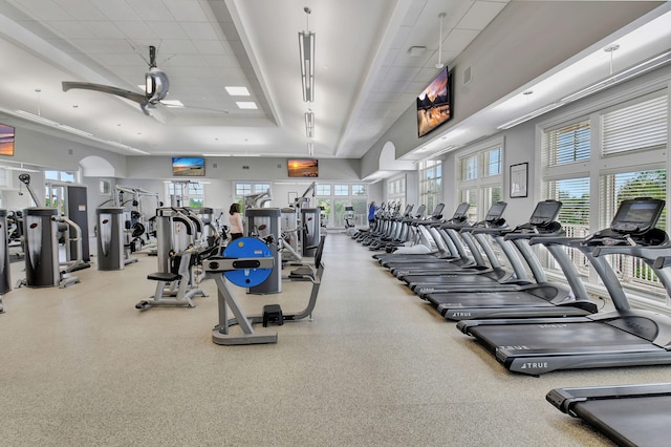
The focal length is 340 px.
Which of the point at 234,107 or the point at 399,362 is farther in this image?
the point at 234,107

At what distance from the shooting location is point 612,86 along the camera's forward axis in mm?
4527

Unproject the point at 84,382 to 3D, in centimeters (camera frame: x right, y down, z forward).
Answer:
(-188, 119, 258)

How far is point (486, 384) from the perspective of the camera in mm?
2531

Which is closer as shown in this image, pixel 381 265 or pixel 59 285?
pixel 59 285

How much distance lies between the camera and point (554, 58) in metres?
3.96

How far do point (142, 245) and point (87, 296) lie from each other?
701 cm

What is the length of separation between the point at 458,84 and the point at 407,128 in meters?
3.36

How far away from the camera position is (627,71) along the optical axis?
317 cm

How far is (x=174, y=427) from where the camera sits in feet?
6.69

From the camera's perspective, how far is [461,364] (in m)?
2.86

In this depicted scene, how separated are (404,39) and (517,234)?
377 centimetres

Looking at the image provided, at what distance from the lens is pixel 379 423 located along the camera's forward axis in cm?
207

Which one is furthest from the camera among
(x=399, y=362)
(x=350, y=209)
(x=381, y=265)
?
(x=350, y=209)

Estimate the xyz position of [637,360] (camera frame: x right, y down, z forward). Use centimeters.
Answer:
(238, 108, 271)

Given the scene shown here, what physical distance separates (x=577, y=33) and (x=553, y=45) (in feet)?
1.13

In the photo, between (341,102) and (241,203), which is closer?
(341,102)

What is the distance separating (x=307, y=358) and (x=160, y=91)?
4369 mm

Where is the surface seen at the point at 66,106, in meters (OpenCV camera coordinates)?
(-7.77, -3.38, 9.95)

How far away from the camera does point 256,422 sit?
208cm

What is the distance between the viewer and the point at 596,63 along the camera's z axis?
3863 millimetres

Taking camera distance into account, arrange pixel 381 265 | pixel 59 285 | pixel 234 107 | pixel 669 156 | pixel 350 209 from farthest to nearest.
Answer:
pixel 350 209 > pixel 234 107 > pixel 381 265 > pixel 59 285 > pixel 669 156

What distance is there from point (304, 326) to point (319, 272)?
0.63m
